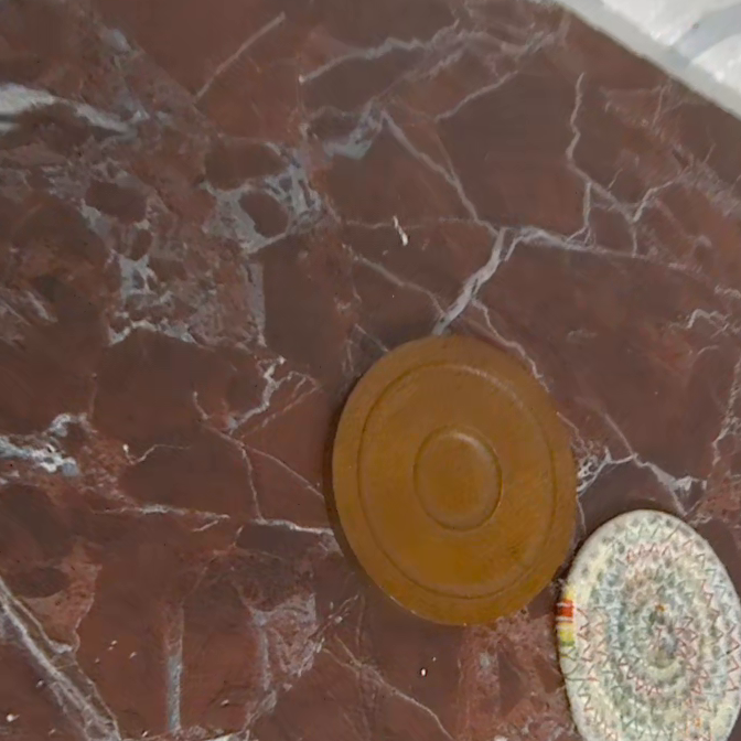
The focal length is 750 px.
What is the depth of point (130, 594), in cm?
24.7
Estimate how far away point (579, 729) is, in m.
0.309
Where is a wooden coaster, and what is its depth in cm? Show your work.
Pixel: (452, 458)
Opposite edges: (454, 336), (454, 623)
Apparent size = 623 - 336 = 287 px
Real size ~ 10.8 cm
Distance from the camera = focal length * real size / apparent size = 750 * 10.8 / 287 = 28.2 cm
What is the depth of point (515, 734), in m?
0.298
